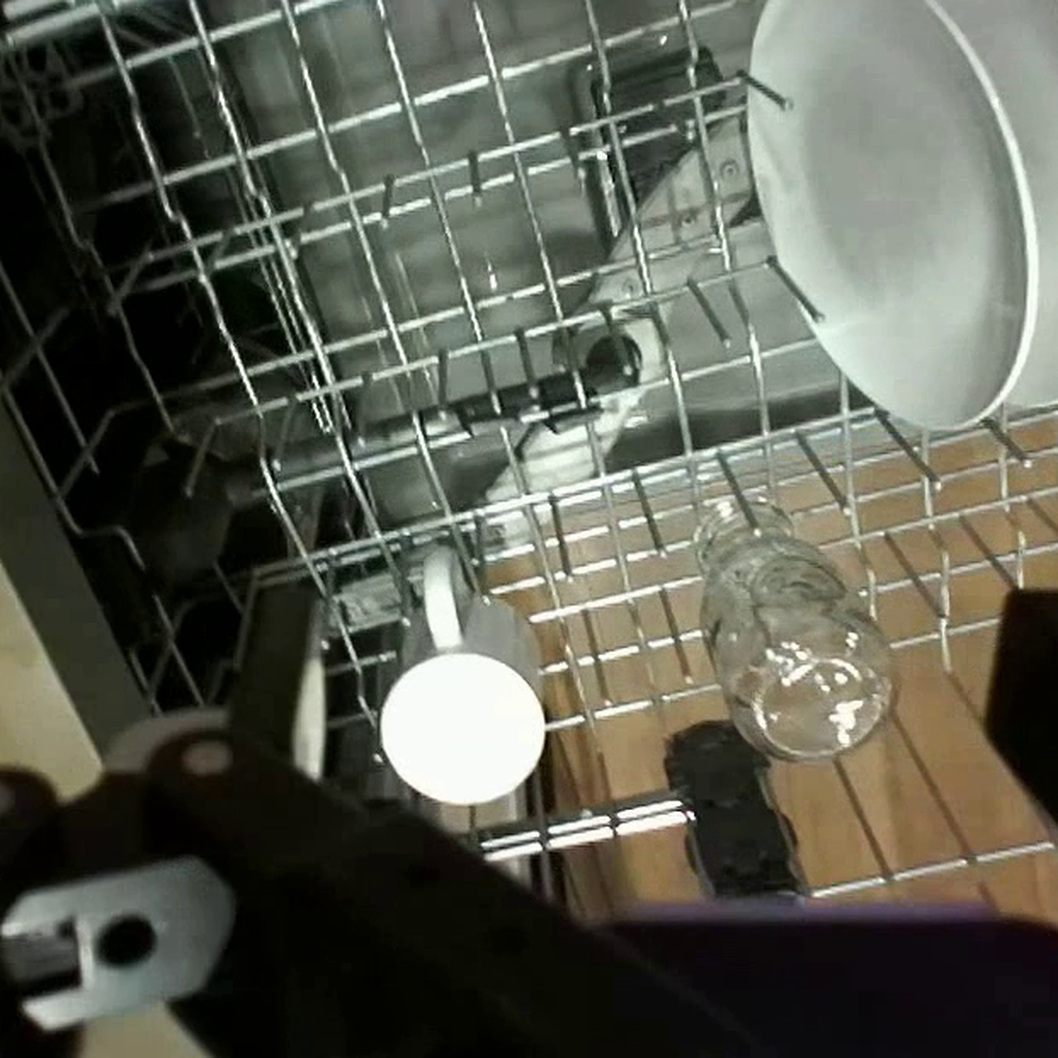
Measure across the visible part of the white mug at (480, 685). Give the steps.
Physical span ≈ 7.1 cm
Edges: (402, 662), (539, 702)
Span in the image = √((539 - 402)² + (702 - 662)²) = 143 px
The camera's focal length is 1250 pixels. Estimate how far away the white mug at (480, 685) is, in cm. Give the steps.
Depth = focal length × physical span / span in the image = 1250 × 7.1 / 143 = 62.1 cm
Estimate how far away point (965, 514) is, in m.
0.674
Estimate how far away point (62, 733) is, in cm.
34.7
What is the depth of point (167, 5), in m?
0.564
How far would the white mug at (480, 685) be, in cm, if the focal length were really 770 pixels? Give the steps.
Depth = focal length × physical span / span in the image = 770 × 7.1 / 143 = 38.2 cm
